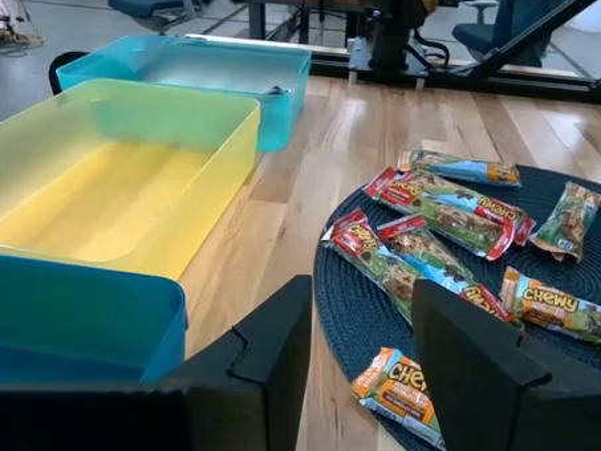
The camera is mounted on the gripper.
Depth reading at the surface at x=193, y=56?
1) 15.3 inches
2) 38.7 inches
3) 24.3 inches
4) 61.7 inches
3
distance camera the surface at x=506, y=61
1) 26.1 inches
2) 38.2 inches
1
Please report the distance between the lens and the surface at x=47, y=40.
1) 135.4 inches
2) 255.6 inches
3) 482.4 inches
4) 71.7 inches
1
For this image, determine the depth of the surface at x=230, y=234.
1) 66.4 inches
2) 14.9 inches
3) 140.1 inches
4) 31.5 inches
2
Depth reading at the surface at x=11, y=194?
1) 10.4 inches
2) 15.4 inches
2
Work out which of the surface at x=145, y=376 and the surface at x=579, y=158 is closer to the camera.
1) the surface at x=579, y=158
2) the surface at x=145, y=376
2
Any idea how far the surface at x=145, y=376 is from the surface at x=193, y=56?
1) 31.5 inches
2) 13.6 inches
3) 20.7 inches
4) 48.0 inches
3
